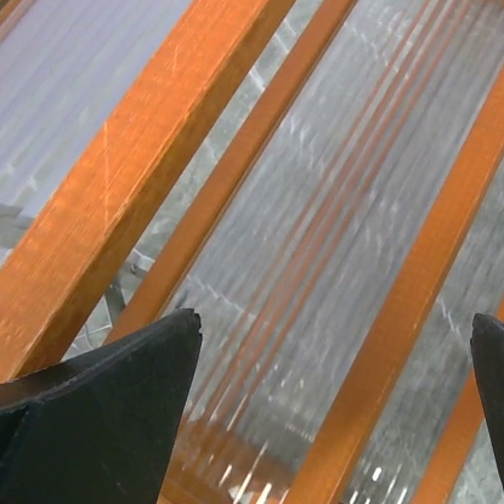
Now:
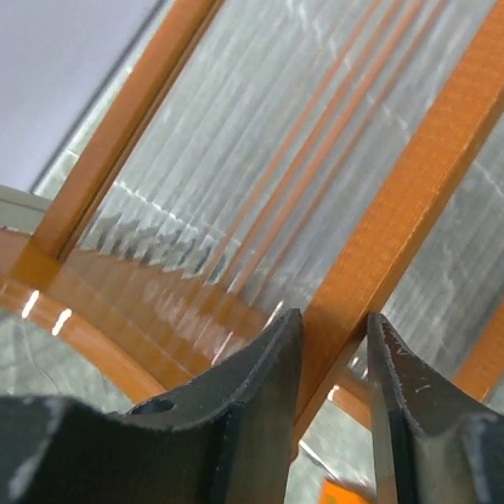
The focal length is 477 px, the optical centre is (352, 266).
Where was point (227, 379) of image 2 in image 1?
on the gripper
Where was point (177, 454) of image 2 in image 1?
on the gripper
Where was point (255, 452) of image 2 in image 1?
on the gripper
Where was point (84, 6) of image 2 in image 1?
[85, 65]
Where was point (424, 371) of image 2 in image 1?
on the gripper
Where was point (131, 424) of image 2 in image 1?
on the gripper
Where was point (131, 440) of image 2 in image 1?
on the gripper
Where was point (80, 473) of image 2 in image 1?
on the gripper
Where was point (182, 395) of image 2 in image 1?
on the gripper
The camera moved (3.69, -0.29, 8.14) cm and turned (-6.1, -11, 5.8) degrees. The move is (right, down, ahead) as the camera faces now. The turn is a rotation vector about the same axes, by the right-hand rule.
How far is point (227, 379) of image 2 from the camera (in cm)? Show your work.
In image 1: it moves with the camera, so can't triangulate
Depth ≈ 8.9 cm
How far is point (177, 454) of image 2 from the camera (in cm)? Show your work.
In image 1: it moves with the camera, so can't triangulate
Depth ≈ 4.8 cm
